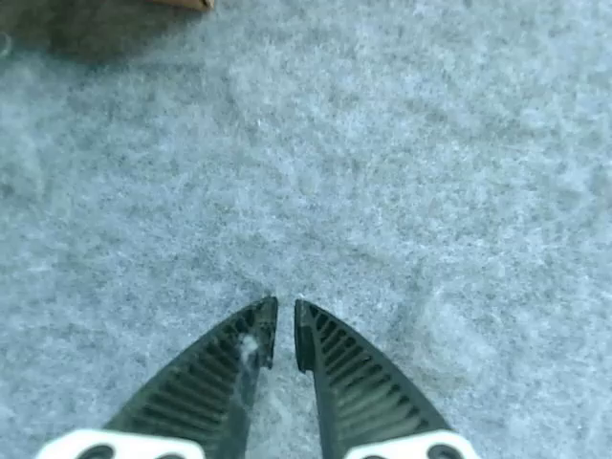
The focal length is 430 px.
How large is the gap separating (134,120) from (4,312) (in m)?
0.07

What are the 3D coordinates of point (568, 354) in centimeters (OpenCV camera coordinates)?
(7.9, 3.9, 13.5)

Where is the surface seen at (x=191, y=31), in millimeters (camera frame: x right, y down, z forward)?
(-42, -67, 145)

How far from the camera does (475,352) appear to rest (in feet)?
0.44

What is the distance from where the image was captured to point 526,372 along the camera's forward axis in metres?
0.13

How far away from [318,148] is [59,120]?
84mm

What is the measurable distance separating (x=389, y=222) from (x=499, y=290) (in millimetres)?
41

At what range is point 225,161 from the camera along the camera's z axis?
0.14m

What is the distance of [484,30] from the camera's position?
15.0 cm

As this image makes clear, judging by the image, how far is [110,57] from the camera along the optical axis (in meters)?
0.14

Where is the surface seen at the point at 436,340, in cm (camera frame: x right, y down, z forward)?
(3.7, 3.4, 13.4)

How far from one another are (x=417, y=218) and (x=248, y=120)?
0.06 metres

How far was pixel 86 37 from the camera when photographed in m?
0.14

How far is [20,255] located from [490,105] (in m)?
0.16

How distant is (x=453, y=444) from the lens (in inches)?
2.97

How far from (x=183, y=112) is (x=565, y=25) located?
0.445ft

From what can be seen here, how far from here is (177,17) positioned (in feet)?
0.48

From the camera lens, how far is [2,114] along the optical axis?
138 millimetres
